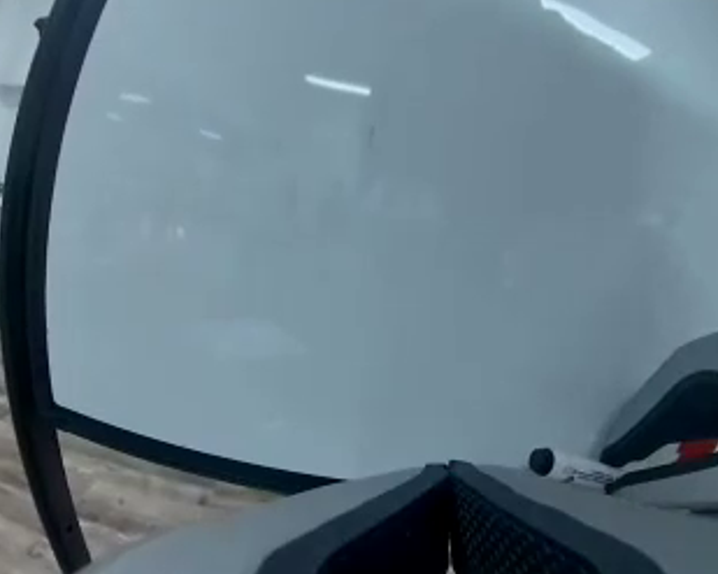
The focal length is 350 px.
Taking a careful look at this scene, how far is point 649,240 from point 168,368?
33.2 cm

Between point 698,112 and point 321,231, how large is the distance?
0.927 feet

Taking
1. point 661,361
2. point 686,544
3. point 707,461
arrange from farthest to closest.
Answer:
point 661,361, point 707,461, point 686,544

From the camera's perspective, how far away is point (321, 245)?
19.9 centimetres

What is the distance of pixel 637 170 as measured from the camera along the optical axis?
180 mm

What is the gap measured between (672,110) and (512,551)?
28.2 cm

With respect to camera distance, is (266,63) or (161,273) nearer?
(266,63)

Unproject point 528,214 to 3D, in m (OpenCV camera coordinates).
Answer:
(0.100, -0.044, 0.190)

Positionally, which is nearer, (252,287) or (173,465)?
(252,287)

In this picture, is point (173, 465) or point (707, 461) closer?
point (707, 461)

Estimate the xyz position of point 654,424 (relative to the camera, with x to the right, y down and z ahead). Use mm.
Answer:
(169, 83, 152)

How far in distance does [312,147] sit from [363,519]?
176mm

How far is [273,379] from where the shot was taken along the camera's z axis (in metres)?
0.22

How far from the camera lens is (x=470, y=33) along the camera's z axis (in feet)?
0.56

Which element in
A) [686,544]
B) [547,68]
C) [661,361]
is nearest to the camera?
[686,544]

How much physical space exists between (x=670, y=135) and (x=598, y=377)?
0.18 meters

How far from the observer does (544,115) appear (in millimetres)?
178

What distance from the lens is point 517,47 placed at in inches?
6.73

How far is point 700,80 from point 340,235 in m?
0.29

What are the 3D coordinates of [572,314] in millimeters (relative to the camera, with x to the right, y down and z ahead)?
(138, 18, 200)

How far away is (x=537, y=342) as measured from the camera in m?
0.20

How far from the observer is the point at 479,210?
191 millimetres

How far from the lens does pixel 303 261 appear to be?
201mm
